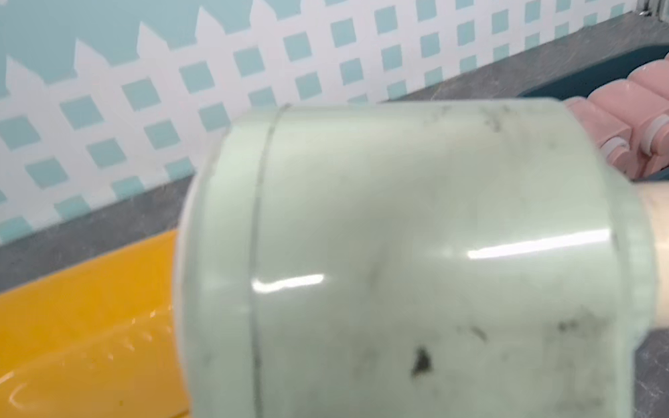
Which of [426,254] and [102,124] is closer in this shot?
[426,254]

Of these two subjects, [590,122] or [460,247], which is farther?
[590,122]

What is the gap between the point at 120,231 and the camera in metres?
0.521

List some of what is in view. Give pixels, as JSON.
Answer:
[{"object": "green pencil sharpener", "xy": [410, 318]}]

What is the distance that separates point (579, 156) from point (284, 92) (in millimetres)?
563

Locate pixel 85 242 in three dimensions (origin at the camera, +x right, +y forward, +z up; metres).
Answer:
(-0.246, 0.521, -0.029)

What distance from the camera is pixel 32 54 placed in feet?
1.629

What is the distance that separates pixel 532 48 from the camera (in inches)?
24.79

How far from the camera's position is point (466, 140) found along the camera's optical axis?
0.195 feet

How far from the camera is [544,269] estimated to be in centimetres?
4.8

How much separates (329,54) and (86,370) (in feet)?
1.317

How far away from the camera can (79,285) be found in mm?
385

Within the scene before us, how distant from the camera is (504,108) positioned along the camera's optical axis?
0.064 metres

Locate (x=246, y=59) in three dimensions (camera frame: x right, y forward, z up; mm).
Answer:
(-99, 558, 169)

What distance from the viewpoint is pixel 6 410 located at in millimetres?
389

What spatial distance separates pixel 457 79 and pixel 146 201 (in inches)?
16.26

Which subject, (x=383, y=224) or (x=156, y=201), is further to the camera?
(x=156, y=201)

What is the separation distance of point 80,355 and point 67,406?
0.039 metres
